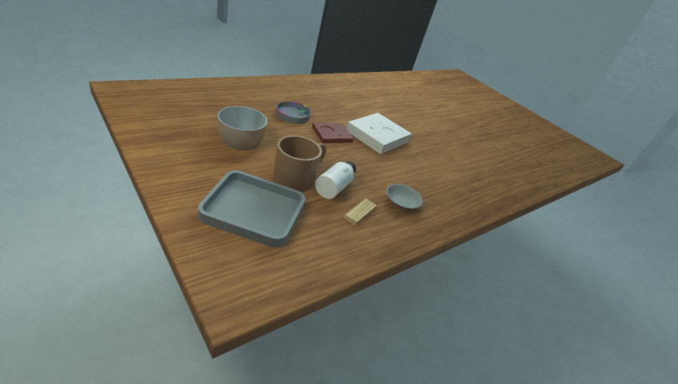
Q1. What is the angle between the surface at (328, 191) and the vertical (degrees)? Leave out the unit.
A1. 0

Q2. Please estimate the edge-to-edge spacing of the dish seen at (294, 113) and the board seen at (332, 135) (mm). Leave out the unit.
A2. 23

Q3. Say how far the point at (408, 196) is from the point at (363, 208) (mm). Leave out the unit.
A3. 136

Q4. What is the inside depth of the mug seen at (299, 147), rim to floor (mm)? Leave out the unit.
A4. 78

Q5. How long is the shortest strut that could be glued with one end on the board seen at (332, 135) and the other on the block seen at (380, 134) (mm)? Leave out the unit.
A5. 7

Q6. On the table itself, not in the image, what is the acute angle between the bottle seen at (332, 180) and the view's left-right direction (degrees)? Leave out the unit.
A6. 60

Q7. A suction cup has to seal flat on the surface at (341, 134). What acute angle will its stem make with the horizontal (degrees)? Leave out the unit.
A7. 90

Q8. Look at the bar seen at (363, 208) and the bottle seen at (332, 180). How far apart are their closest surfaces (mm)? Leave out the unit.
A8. 43

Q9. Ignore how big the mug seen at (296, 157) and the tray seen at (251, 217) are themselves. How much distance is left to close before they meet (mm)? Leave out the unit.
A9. 13

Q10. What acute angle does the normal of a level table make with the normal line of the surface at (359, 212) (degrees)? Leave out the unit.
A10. 1

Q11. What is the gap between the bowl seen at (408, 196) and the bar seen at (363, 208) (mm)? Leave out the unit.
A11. 35

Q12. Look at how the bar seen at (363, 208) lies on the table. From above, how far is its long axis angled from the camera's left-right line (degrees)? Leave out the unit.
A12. 55

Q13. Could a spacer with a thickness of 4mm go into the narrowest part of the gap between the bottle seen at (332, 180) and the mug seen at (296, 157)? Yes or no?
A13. Yes

